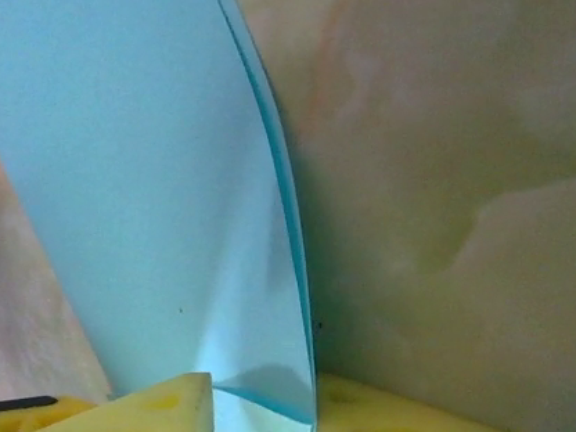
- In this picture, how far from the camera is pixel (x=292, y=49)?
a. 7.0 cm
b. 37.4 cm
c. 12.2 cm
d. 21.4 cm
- a. 7.0 cm
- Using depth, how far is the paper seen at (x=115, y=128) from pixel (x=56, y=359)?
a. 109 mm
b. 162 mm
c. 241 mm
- a. 109 mm
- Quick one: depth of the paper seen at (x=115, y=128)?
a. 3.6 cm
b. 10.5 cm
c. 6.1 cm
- b. 10.5 cm
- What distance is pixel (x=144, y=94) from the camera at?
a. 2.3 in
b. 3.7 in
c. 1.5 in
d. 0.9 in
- b. 3.7 in
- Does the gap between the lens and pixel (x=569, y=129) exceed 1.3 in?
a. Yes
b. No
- a. Yes
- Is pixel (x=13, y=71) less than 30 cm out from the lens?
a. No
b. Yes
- b. Yes
